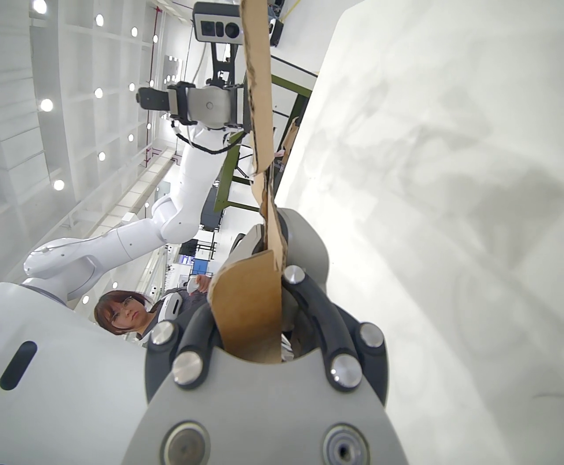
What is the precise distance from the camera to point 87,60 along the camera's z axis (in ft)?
12.711

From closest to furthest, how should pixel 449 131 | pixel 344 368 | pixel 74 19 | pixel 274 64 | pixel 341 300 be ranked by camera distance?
pixel 344 368 < pixel 449 131 < pixel 341 300 < pixel 274 64 < pixel 74 19

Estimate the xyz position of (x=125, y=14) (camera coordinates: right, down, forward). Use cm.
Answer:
(-355.2, -484.2, 441.4)

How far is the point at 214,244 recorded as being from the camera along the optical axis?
17.742 feet

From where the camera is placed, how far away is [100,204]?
5.022 meters

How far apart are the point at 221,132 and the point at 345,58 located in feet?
0.974

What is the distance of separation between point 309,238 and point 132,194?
6.882m

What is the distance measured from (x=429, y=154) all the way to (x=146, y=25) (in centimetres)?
805.2

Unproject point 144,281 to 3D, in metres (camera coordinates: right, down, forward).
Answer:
(-3.334, 1.566, 5.156)

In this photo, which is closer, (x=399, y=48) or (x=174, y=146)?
(x=399, y=48)

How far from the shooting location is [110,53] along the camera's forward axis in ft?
14.334

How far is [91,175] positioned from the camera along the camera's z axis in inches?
184.51

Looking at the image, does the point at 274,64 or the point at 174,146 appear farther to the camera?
the point at 174,146

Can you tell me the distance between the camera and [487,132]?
6.47 inches

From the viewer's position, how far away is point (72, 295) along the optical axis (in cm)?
43.2

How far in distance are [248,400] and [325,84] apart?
0.573 m

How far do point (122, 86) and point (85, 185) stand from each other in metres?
2.683

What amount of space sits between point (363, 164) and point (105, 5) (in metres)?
6.762

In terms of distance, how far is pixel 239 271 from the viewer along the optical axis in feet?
0.252

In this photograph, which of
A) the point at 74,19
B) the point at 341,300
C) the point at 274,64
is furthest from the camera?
the point at 74,19

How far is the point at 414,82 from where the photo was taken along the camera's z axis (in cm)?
24.6

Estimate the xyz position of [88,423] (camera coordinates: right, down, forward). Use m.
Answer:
(-0.280, 0.306, 0.264)

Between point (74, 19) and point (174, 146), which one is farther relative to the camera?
point (174, 146)
